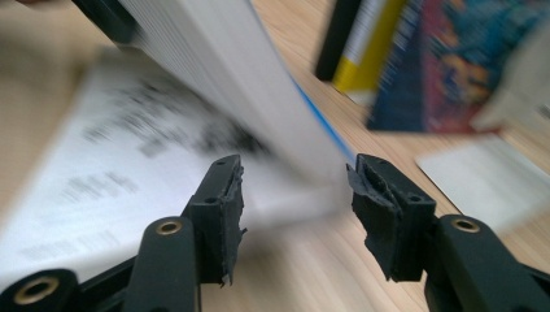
<question>How far apart, point to point, are the surface at (528, 215) and the surface at (74, 139)?
[A] 37.8 centimetres [B] 24.8 centimetres</question>
<answer>A</answer>
<question>how much behind the surface at (94, 16) is the surface at (474, 212)
[A] 7.5 centimetres [B] 14.0 centimetres</question>
<answer>A</answer>
<question>Is the surface at (528, 215) nearer the camera than the surface at (332, 247), or is it the reverse?
[A] the surface at (528, 215) [B] the surface at (332, 247)</question>
<answer>B</answer>
<question>For the log: distance between the surface at (94, 16) and the surface at (463, 121)?
[A] 33.4 centimetres [B] 13.5 centimetres [C] 21.2 centimetres</question>
<answer>A</answer>
<question>How far is the surface at (442, 199) located from the surface at (332, 247)?
[A] 11.6 centimetres [B] 6.8 centimetres</question>
<answer>A</answer>
<question>Is the surface at (74, 139) nearer to the camera than the surface at (463, 121), or the other way round?
[A] the surface at (74, 139) [B] the surface at (463, 121)</question>
<answer>A</answer>
<question>In this picture, how far from the camera is the surface at (442, 199)?
[A] 12.5 centimetres [B] 87.9 centimetres [C] 23.9 centimetres [D] 45.9 centimetres</question>
<answer>C</answer>
